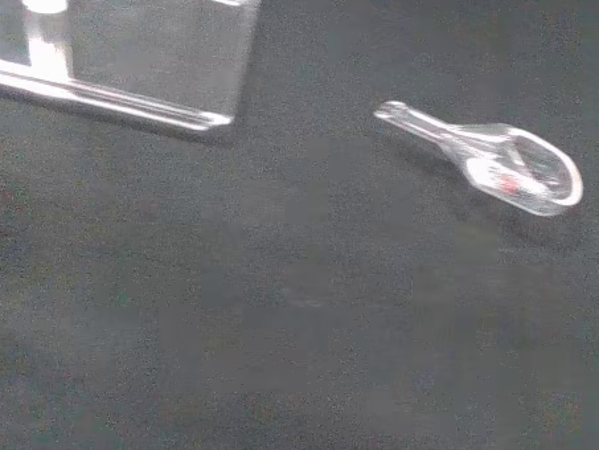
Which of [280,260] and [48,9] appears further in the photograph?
[48,9]

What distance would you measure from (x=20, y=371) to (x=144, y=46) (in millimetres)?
178

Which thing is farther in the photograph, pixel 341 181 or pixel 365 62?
pixel 365 62

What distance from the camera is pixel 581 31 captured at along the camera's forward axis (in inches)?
19.64

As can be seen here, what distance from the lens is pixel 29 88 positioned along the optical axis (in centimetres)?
38.7

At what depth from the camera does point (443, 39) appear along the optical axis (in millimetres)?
468

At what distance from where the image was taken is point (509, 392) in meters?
0.355

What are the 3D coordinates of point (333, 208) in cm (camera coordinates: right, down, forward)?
(1.7, -0.8, 38.7)

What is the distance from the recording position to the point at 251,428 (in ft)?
1.060

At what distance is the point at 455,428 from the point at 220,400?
0.099m

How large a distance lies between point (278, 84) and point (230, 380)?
165mm

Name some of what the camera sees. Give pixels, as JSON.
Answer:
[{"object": "small glass spoon", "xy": [501, 159]}]

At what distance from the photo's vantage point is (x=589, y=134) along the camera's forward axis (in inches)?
17.77

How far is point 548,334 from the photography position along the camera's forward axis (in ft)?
1.229

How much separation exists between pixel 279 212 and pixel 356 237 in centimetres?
3.8

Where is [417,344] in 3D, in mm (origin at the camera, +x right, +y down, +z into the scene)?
(52, 53, 357)

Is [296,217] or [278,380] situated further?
[296,217]

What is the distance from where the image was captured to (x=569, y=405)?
1.172 ft
